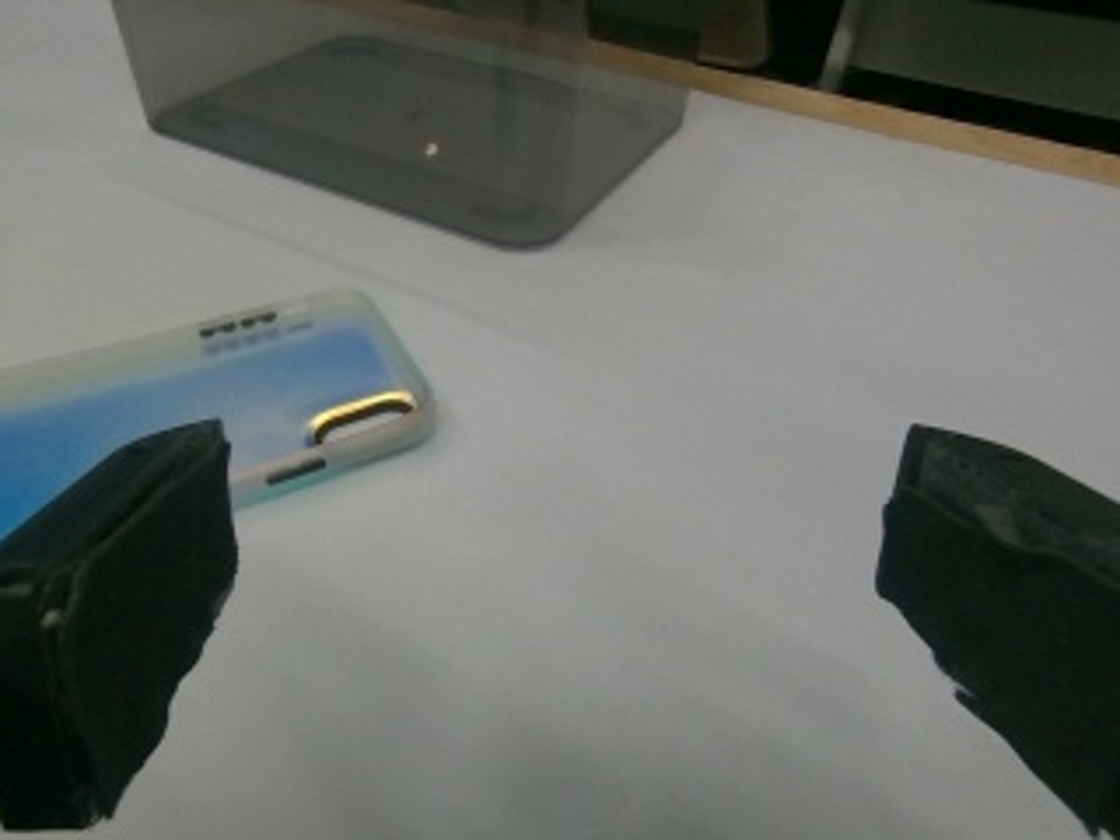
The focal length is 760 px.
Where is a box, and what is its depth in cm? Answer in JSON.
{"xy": [432, 106], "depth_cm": 26.9}
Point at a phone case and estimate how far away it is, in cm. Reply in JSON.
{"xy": [295, 369], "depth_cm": 23.8}
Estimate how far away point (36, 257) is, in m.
0.28
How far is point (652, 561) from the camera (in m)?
0.19
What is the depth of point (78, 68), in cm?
42.4
